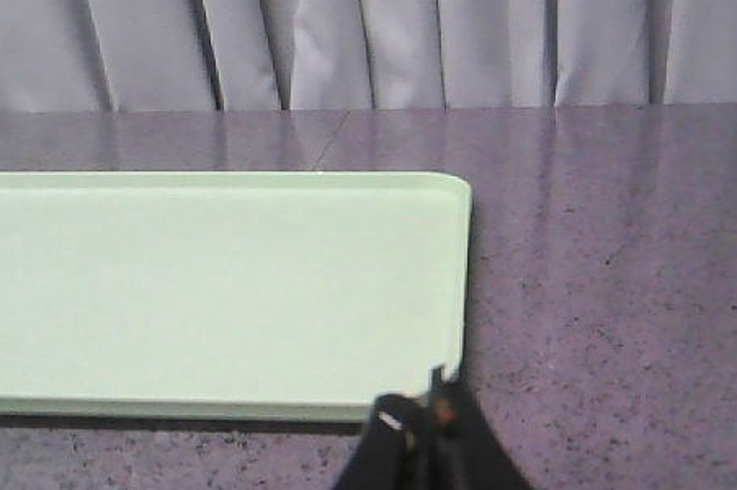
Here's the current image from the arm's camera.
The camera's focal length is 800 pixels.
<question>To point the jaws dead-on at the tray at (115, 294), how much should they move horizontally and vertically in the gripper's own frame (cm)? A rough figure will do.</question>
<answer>You'd move 15 cm to the left and 10 cm down.</answer>
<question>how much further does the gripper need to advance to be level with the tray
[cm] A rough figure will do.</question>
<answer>Estimated 26 cm.</answer>
